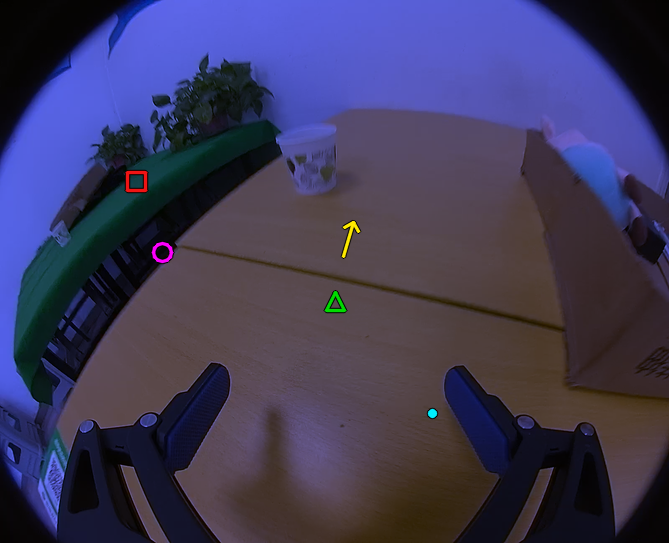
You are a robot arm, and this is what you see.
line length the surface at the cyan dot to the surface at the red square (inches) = 40.5
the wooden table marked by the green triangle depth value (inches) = 6.9
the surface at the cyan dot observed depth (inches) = 4.6
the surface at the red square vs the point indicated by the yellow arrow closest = point indicated by the yellow arrow
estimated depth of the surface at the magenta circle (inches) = 29.0
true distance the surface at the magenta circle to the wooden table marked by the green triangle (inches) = 32.7
